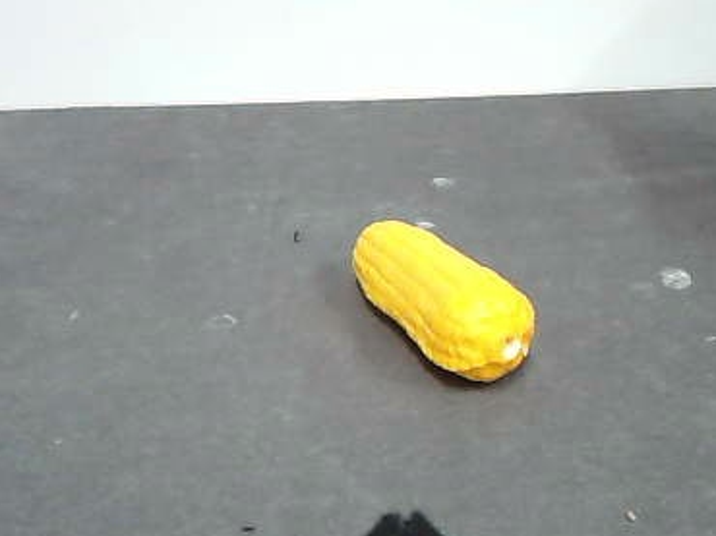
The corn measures 45 mm across.
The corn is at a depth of 355 mm.
